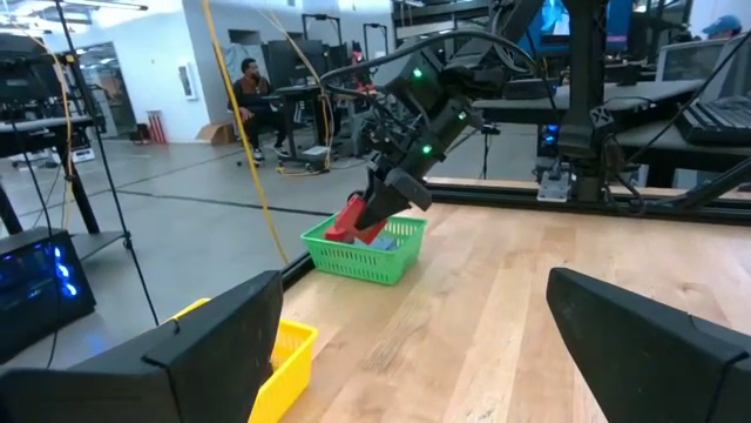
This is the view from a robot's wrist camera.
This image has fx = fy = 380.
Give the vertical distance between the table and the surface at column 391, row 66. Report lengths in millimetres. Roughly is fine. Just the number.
270
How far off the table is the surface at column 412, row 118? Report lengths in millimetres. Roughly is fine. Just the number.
207
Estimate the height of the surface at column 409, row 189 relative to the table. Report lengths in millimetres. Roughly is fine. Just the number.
141
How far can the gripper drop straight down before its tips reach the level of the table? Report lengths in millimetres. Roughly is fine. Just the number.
217
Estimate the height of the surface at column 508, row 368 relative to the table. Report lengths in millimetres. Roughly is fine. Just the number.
0
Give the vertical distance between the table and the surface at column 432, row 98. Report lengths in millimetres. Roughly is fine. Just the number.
230
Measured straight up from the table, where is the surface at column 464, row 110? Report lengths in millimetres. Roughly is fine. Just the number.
212
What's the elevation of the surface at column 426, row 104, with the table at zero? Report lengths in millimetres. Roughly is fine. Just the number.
224
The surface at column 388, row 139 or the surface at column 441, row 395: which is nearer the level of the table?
surface at column 441, row 395
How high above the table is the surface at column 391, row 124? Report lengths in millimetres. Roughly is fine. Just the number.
203
